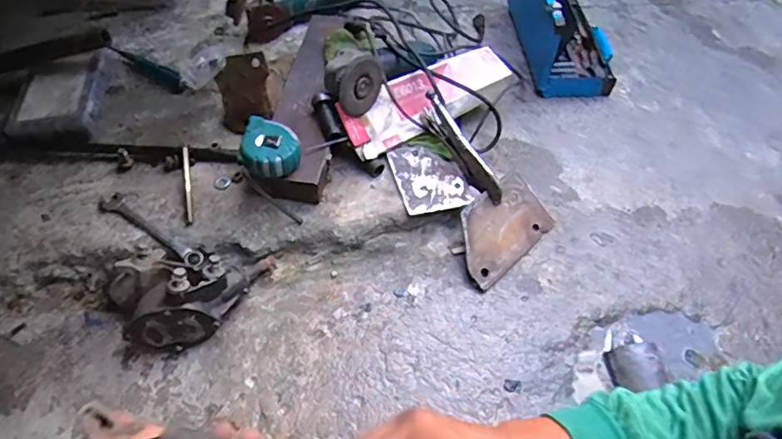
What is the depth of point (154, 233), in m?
0.78
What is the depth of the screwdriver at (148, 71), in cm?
99.6
